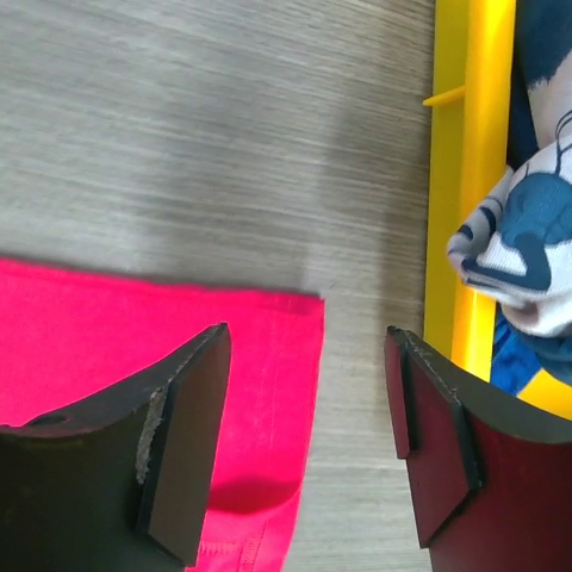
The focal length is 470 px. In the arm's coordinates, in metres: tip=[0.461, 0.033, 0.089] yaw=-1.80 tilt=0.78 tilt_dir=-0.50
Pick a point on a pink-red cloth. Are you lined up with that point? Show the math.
Pink-red cloth: at (31, 339)
Going straight down, the gripper lands at: (273, 306)
Error right in the image ~ -0.099 m
Error up in the image ~ -0.010 m
Image right, in the arm's axes = (cos(yaw), sin(yaw)) = (cos(-1.80), sin(-1.80)) = (-0.227, -0.974)
Image up, in the arm's axes = (-sin(yaw), cos(yaw)) = (0.974, -0.227)
Move = error right * image right + error up * image up = -0.099 * (-0.227, -0.974) + (-0.010) * (0.974, -0.227) = (0.013, 0.099) m
Goal = tip + move = (0.461, 0.033) + (0.013, 0.099) = (0.474, 0.132) m
Distance to move = sqrt(0.013**2 + 0.099**2) = 0.100 m
Lined up (within 0.02 m)? 0.100 >= 0.02, so no
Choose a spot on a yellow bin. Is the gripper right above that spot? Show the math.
Yellow bin: at (473, 29)
Going straight down, the gripper lands at: (273, 306)
Error right in the image ~ 0.059 m
Error up in the image ~ 0.104 m
Image right, in the arm's axes = (cos(yaw), sin(yaw)) = (cos(-1.80), sin(-1.80)) = (-0.227, -0.974)
Image up, in the arm's axes = (-sin(yaw), cos(yaw)) = (0.974, -0.227)
Move = error right * image right + error up * image up = 0.059 * (-0.227, -0.974) + 0.104 * (0.974, -0.227) = (0.088, -0.081) m
Goal = tip + move = (0.461, 0.033) + (0.088, -0.081) = (0.549, -0.048) m
Distance to move = sqrt(0.088**2 + (-0.081)**2) = 0.120 m
Lined up (within 0.02 m)? 0.120 >= 0.02, so no
